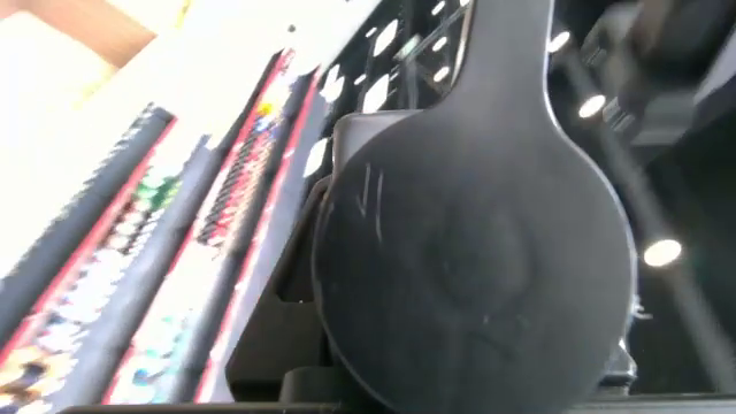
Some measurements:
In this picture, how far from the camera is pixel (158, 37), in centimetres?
I'd say 75 cm.
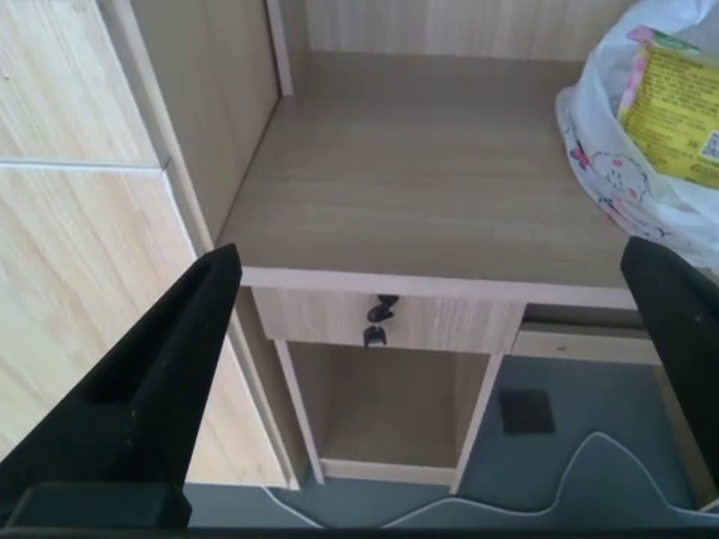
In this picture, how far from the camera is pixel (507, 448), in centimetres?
I'd say 101 cm.
